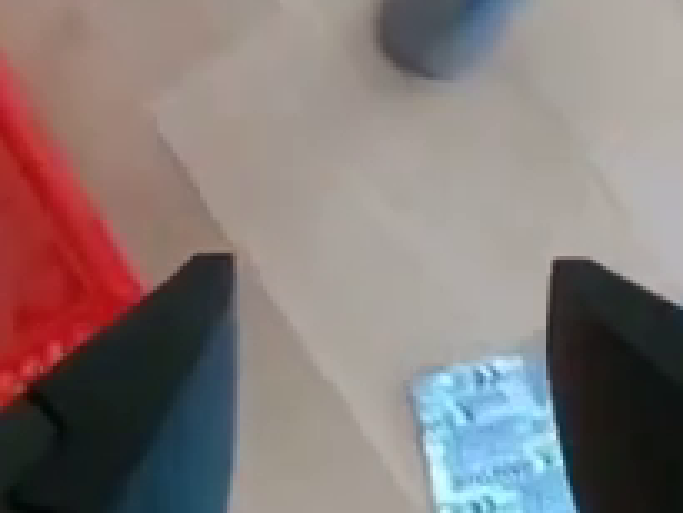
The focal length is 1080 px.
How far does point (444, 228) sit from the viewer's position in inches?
11.61

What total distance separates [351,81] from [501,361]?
8.5cm

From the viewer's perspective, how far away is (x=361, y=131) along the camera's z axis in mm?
291

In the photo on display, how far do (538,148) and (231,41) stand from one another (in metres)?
0.089

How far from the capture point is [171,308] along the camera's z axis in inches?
3.61

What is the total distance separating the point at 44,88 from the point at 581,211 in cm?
14.9

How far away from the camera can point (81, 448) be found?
68mm

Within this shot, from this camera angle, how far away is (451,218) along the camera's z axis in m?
0.295

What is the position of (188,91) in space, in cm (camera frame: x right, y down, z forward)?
(-4.1, -4.4, 28.4)

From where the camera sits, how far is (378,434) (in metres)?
0.293

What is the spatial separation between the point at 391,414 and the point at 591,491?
0.197 metres

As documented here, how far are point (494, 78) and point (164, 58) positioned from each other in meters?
0.090

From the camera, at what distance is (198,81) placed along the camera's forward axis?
28.5 cm

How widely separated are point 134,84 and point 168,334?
20.7 cm

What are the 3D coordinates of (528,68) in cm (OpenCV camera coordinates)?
(5.1, -5.2, 29.7)

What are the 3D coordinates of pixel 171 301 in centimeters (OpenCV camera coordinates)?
(-1.4, 0.4, 9.2)

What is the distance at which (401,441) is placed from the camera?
0.294m

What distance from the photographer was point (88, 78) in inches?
11.05
